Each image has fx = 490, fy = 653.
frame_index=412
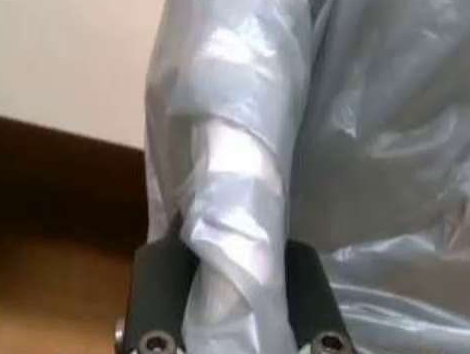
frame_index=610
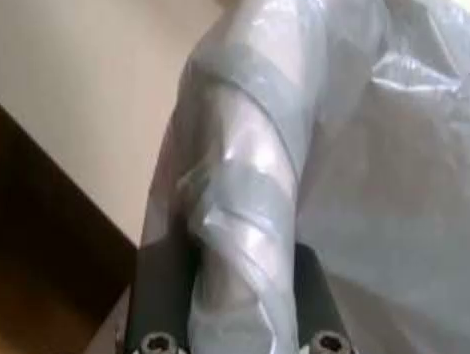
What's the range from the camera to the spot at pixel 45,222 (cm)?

About 62.7cm.

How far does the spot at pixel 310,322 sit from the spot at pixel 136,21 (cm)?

About 22.5cm.

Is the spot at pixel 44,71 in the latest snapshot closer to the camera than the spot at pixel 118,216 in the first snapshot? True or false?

True.

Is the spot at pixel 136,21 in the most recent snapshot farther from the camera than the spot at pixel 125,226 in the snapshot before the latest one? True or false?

False.

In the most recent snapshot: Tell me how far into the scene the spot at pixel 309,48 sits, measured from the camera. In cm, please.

About 12.5cm.

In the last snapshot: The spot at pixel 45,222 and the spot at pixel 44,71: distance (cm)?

About 35.7cm.

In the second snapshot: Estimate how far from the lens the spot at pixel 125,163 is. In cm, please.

About 32.0cm.

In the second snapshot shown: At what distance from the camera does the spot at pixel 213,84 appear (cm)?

About 11.9cm.

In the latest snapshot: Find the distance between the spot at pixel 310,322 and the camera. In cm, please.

About 10.9cm.

